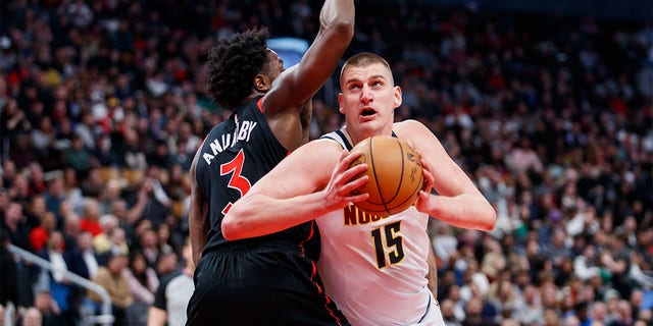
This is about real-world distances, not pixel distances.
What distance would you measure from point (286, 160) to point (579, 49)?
21.6 metres

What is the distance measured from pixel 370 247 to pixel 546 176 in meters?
13.9

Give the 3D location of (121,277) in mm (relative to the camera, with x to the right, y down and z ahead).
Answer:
(-2249, 1262, 9500)

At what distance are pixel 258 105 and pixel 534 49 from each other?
20.3 meters

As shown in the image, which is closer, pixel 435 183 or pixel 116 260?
pixel 435 183

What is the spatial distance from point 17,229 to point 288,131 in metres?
6.31

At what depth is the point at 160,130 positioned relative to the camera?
1287cm

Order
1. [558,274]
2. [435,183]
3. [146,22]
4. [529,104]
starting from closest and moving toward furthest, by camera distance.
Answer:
[435,183] < [558,274] < [146,22] < [529,104]

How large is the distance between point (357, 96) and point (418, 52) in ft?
55.8

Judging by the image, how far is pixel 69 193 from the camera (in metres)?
10.9

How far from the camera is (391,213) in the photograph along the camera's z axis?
132 inches

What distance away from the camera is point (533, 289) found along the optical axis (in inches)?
496

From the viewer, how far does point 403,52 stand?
20484 mm

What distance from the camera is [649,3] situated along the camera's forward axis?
24.9 metres

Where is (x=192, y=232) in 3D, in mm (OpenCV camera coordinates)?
(-680, 354, 4379)

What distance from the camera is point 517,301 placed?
12.4 m

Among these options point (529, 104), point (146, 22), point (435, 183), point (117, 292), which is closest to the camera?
point (435, 183)

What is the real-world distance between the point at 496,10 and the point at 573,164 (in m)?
6.74

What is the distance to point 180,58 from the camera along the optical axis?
1577 cm

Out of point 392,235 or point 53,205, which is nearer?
point 392,235

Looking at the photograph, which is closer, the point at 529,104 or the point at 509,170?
the point at 509,170

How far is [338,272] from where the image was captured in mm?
3994

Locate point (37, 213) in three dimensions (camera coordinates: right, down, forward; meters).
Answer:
(-3.24, 0.56, 9.66)
